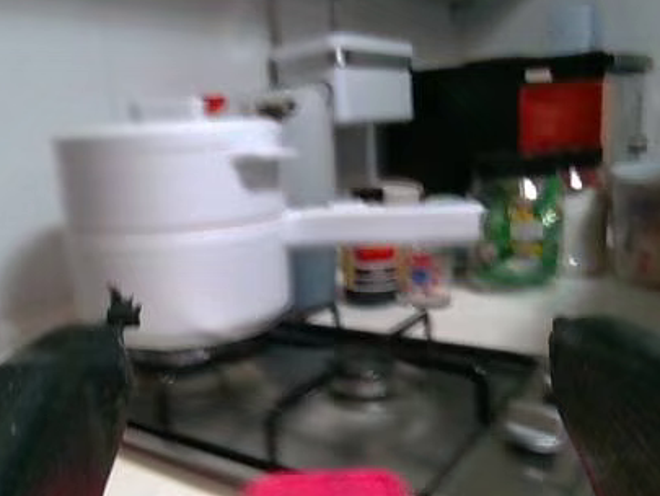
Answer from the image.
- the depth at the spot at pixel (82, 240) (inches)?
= 19.9
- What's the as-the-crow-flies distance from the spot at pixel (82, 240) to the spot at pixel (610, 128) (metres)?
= 0.739
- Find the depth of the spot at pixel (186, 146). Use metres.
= 0.484
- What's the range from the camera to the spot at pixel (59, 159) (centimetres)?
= 50.6
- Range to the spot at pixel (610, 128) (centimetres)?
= 94.0
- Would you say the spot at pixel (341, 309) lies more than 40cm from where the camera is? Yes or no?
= yes
